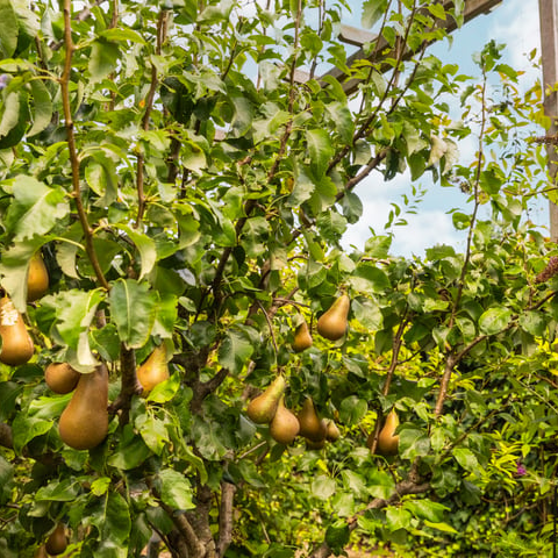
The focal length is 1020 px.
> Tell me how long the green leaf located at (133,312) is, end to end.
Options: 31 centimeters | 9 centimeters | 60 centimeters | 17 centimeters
9 centimeters
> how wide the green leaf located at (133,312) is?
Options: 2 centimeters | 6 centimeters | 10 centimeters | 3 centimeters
6 centimeters
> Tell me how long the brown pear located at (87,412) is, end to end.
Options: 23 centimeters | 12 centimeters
12 centimeters
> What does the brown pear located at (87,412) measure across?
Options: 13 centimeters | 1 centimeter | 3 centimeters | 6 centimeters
6 centimeters
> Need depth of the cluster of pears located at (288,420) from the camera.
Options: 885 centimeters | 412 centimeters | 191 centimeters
191 centimeters
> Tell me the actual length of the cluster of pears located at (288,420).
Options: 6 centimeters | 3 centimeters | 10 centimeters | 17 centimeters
17 centimeters
